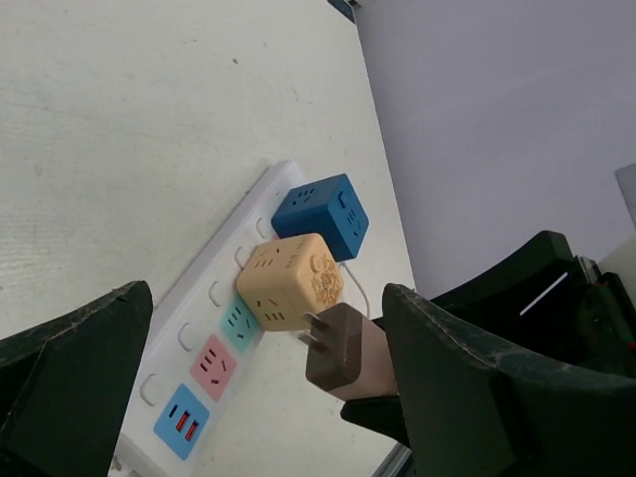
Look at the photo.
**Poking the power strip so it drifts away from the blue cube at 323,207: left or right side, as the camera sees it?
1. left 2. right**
2

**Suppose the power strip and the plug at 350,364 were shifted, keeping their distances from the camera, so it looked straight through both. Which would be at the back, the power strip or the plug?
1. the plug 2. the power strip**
2

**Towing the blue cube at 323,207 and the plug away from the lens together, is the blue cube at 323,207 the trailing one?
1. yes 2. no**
2

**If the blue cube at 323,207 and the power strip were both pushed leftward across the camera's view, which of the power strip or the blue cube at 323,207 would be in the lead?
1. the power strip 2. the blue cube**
1

